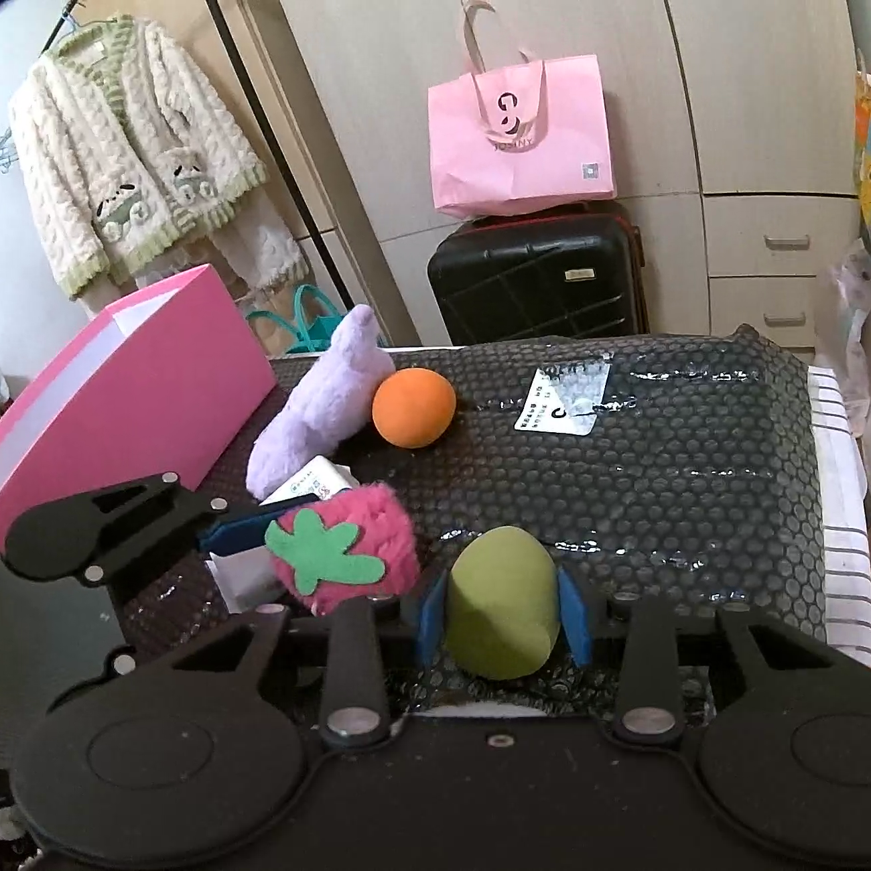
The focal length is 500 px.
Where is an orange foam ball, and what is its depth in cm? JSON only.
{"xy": [414, 409], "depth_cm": 23.7}
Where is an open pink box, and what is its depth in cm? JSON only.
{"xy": [139, 403], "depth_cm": 24.7}
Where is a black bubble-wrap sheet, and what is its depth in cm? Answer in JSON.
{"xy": [675, 470], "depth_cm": 20.2}
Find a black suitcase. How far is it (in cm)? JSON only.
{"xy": [534, 282], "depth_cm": 78.5}
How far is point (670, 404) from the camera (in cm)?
22.5
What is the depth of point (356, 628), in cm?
8.6
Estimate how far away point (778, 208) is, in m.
0.767
